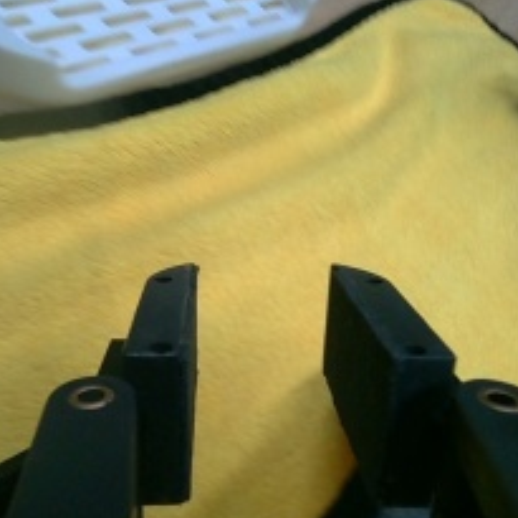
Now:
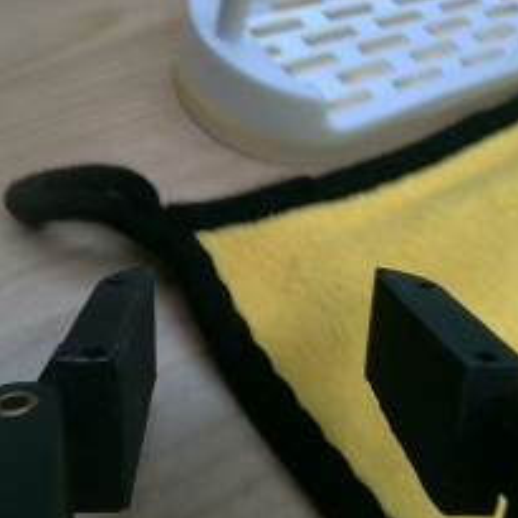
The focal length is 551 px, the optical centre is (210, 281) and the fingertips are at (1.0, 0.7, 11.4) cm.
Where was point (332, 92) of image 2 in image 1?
[74, 57]
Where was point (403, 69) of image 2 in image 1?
[142, 40]
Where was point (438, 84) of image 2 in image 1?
[172, 52]
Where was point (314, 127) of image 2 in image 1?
[49, 85]
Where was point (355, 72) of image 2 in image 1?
[98, 41]
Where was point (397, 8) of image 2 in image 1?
out of view
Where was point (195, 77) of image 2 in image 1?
out of view
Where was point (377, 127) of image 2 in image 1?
[112, 86]
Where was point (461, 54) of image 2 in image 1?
[196, 29]
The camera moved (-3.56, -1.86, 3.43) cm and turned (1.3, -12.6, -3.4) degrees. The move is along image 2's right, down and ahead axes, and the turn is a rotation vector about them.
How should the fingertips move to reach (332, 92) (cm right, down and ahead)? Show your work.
Same point in image 1: (74, 57)
Lens distortion: small
Without the rotation = (74, 57) rotated by (-1.3, 12.6, 3.4) degrees = (211, 73)
Parallax in x = 211 − 332 = -121 px
Pixels from centre = 211 − 210 = 1 px
Depth = (focal length × move right − pixels from centre × move ahead) / parallax = (551 × (-3.56) − 1 × 3.43) / (-121) = (-1961.56 − 3.43) / (-121) = -1964.99 / (-121) = 16.2 cm
Right of the camera = (x − centre x) × depth / focal length = (332 − 210) × 16.2 / 551 = 3.6 cm
Down from the camera = (y − centre y) × depth / focal length = (92 − 281) × 16.2 / 551 = -5.6 cm
From the fingertips = (right, down, depth) − fingertips = (3.6, -5.6, 16.2) − (1.0, 0.7, 11.4) = (2.6, -6.3, 4.8) cm
If I closed now, would that point be between the fingertips? no
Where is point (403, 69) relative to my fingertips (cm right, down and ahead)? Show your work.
Same point in image 1: (142, 40)
Lens distortion: small
Without the rotation = (142, 40) rotated by (-1.3, 12.6, 3.4) degrees = (278, 55)
Parallax in x = 278 − 403 = -125 px
Pixels from centre = 278 − 210 = 68 px
Depth = (focal length × move right − pixels from centre × move ahead) / parallax = (551 × (-3.56) − 68 × 3.43) / (-125) = (-1961.56 − 233.24) / (-125) = -2194.8 / (-125) = 17.6 cm
Right of the camera = (x − centre x) × depth / focal length = (403 − 210) × 17.6 / 551 = 6.2 cm
Down from the camera = (y − centre y) × depth / focal length = (69 − 281) × 17.6 / 551 = -6.8 cm
From the fingertips = (right, down, depth) − fingertips = (6.2, -6.8, 17.6) − (1.0, 0.7, 11.4) = (5.2, -7.5, 6.2) cm
If I closed now, would that point be between the fingertips? no
